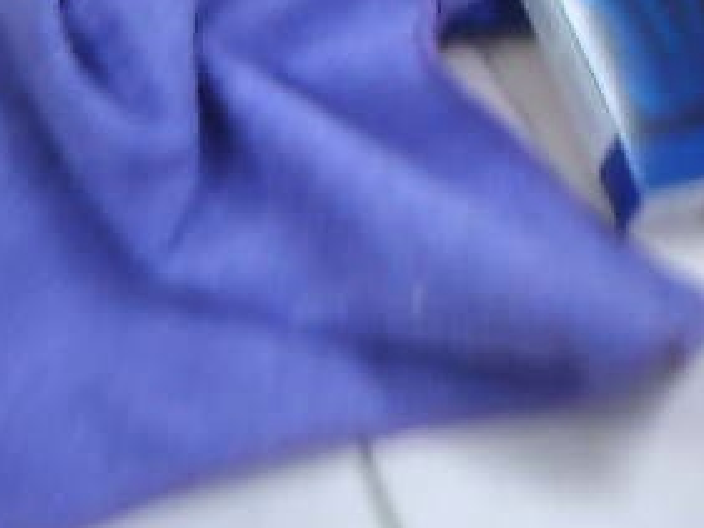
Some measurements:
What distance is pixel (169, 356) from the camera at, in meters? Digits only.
0.283
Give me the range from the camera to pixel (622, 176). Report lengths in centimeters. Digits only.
30.9
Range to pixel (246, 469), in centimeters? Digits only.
27.2
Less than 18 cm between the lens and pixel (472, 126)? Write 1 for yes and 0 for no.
0
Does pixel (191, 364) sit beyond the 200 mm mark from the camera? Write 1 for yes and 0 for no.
1
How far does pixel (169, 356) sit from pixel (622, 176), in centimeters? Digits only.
13.0
